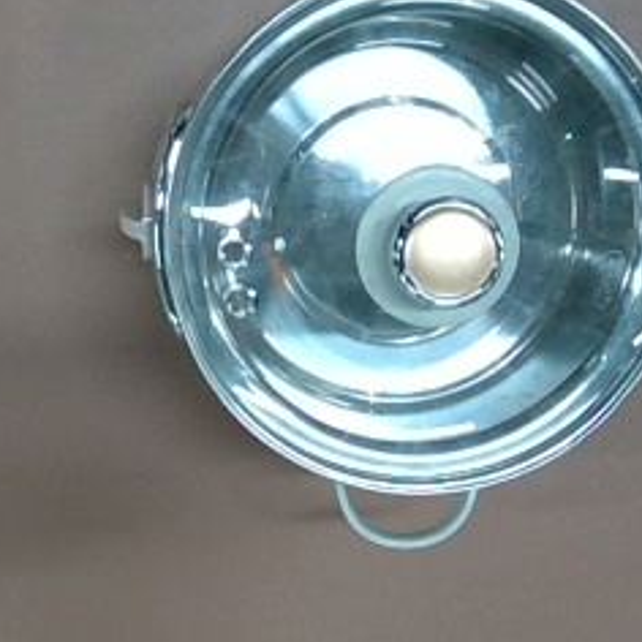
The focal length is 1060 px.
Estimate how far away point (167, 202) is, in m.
0.487
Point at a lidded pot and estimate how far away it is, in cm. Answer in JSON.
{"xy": [425, 224], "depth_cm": 42.8}
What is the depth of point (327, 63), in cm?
52.7
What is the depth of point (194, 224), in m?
0.493
